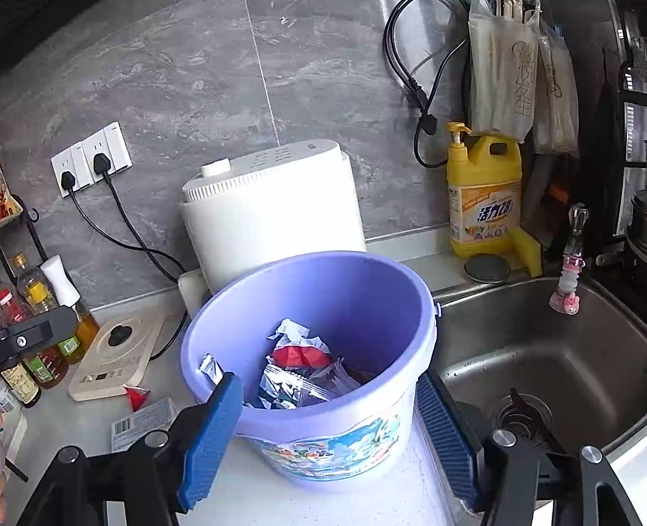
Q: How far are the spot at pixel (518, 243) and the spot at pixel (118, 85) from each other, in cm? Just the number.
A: 75.2
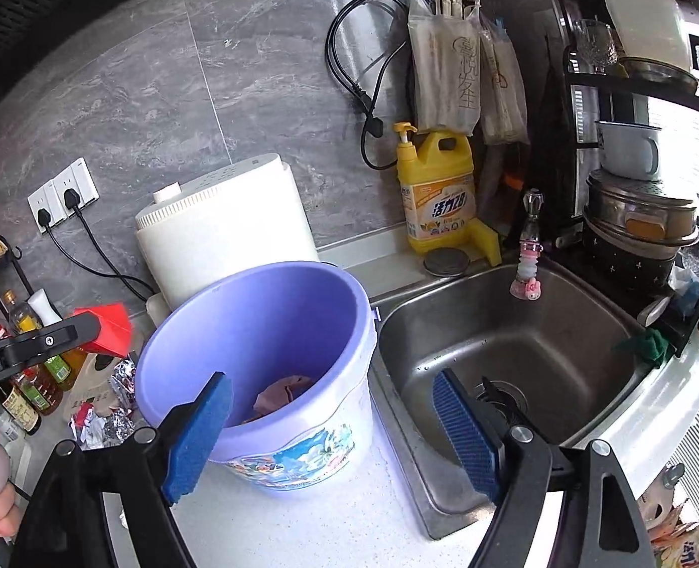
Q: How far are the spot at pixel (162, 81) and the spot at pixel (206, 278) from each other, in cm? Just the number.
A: 37.0
